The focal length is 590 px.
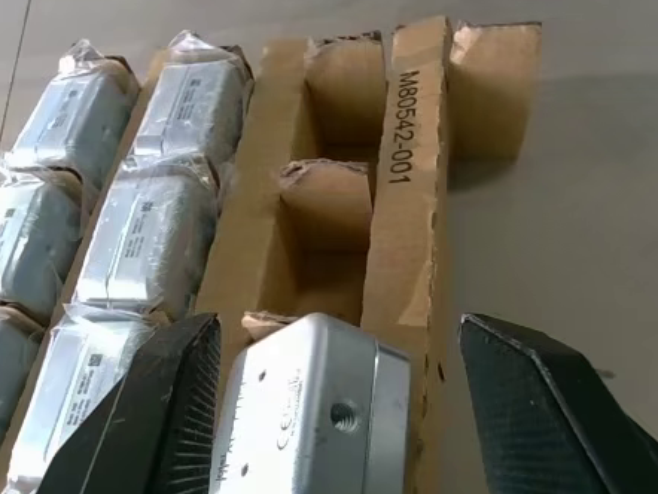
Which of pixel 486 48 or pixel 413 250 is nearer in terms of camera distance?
pixel 413 250

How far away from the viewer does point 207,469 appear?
8.6 cm

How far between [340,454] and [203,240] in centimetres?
7.3

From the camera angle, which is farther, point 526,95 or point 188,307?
point 526,95

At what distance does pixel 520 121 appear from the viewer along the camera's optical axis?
0.635 ft

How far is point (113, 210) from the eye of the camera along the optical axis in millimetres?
156

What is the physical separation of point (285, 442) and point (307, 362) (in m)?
0.017

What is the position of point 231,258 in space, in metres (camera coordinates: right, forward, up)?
(-0.026, 0.154, -0.003)

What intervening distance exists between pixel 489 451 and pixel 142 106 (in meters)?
0.158

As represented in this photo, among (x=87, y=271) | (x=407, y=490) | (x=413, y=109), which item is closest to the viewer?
(x=407, y=490)

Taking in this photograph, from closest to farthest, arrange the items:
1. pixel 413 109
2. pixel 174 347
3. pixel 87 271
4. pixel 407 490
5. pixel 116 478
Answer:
pixel 116 478 < pixel 174 347 < pixel 407 490 < pixel 87 271 < pixel 413 109

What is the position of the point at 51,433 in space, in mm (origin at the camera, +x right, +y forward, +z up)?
(-61, 122, -41)

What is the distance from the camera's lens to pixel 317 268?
0.182 meters

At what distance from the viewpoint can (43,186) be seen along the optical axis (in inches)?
6.61

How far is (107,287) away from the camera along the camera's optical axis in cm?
14.1

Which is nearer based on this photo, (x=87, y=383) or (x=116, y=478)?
(x=116, y=478)

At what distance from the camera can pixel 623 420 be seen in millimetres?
70

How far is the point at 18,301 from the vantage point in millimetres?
151

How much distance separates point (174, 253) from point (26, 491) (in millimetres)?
64

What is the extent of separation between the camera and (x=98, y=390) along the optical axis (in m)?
0.125

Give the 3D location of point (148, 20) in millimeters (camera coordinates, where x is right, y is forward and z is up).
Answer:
(-90, 290, 112)

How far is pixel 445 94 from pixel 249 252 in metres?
0.078

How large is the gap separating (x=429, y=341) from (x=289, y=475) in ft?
0.158
